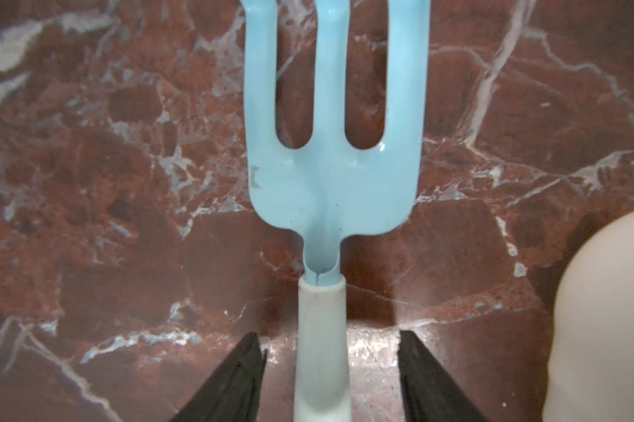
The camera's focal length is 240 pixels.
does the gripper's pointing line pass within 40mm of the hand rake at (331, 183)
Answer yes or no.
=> no
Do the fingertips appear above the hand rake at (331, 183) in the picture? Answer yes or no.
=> no
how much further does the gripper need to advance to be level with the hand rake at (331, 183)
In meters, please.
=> 0.017m
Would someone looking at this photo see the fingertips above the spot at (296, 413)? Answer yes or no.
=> yes
